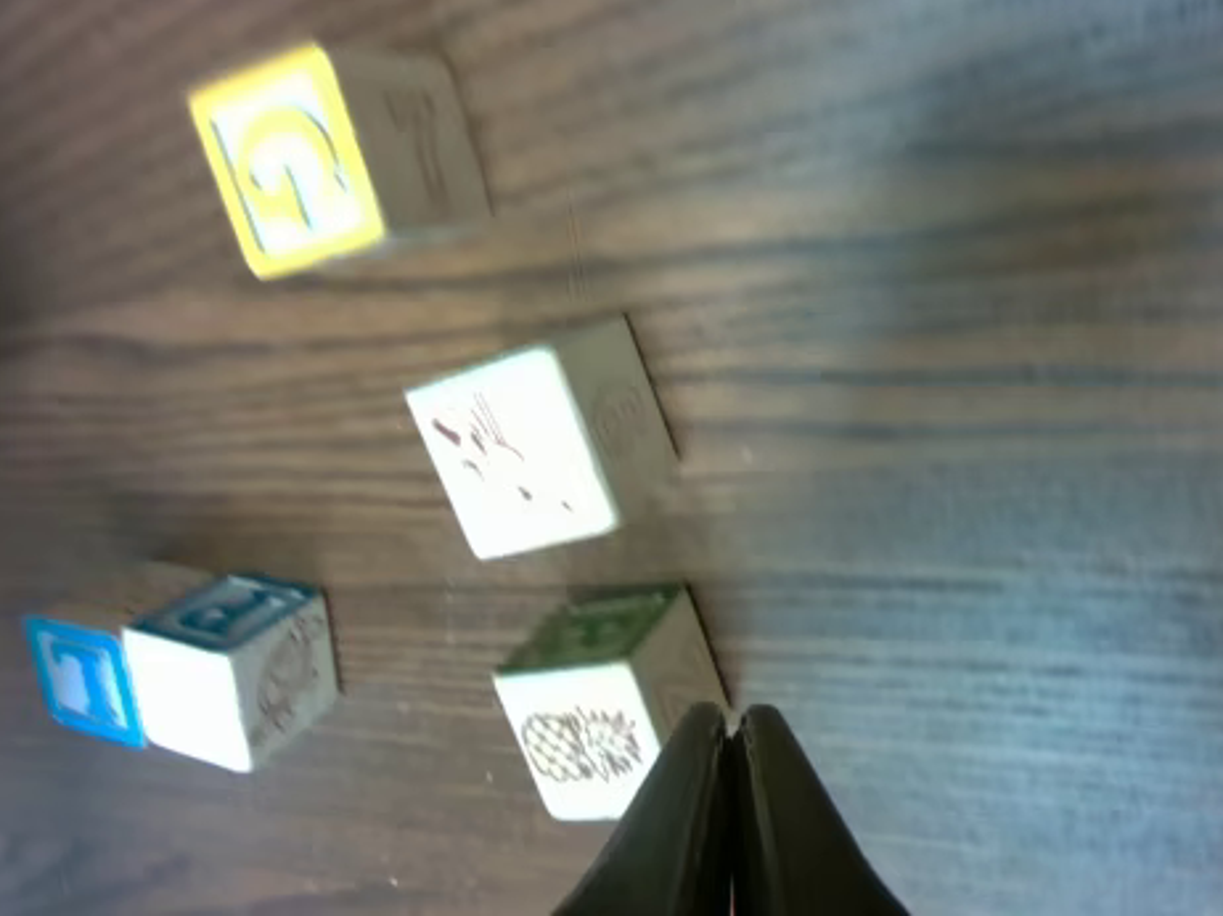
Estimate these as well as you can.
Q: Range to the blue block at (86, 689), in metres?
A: about 0.195 m
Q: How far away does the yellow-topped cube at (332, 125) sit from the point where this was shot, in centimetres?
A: about 12.7 cm
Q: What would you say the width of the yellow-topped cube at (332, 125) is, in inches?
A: about 1.6 in
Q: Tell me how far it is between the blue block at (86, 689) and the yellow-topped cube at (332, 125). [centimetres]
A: about 15.3 cm
